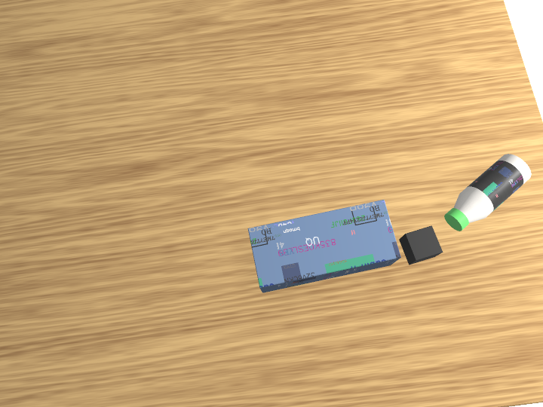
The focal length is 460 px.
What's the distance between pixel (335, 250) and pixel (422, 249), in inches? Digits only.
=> 4.7
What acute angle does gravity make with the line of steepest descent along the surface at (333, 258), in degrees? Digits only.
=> 90
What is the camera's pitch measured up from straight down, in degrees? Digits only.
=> 17
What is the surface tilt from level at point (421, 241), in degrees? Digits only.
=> 0
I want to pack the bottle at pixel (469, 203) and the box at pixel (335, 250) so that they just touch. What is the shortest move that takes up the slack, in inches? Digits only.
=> 3.4
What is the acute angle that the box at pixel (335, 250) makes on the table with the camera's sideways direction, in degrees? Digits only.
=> 12
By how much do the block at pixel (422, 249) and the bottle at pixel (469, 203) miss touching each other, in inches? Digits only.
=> 1.2
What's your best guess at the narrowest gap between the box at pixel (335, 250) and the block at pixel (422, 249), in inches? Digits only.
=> 0.8
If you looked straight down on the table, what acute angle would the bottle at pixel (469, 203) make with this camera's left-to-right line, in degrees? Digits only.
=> 40
